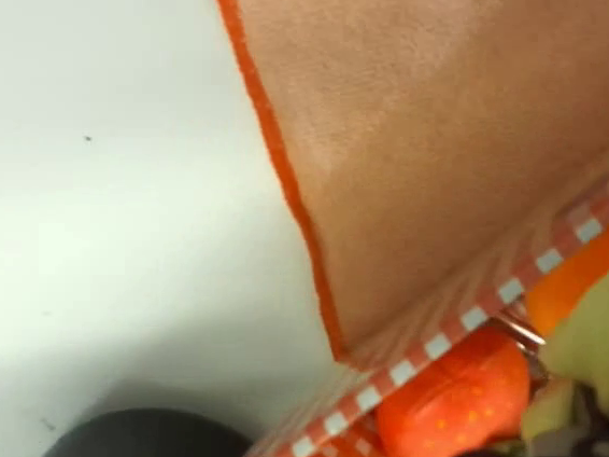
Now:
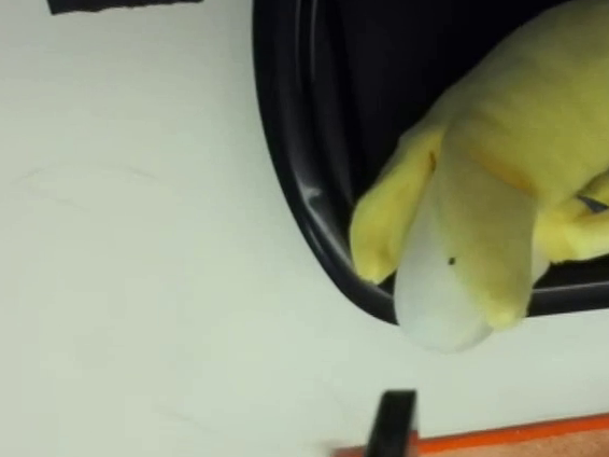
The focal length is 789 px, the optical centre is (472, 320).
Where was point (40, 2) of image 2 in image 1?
out of view
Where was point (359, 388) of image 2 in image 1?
out of view
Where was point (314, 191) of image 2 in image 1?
out of view
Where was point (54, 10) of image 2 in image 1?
out of view
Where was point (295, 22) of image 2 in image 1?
out of view
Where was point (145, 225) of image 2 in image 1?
out of view
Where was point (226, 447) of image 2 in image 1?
out of view
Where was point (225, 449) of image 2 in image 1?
out of view
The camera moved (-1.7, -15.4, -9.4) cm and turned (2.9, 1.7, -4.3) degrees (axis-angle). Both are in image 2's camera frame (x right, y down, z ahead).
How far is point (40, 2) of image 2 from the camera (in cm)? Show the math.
In image 1: out of view, so can't triangulate
Depth ≈ 25.7 cm
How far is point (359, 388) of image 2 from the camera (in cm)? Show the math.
In image 1: out of view, so can't triangulate
Depth ≈ 31.8 cm
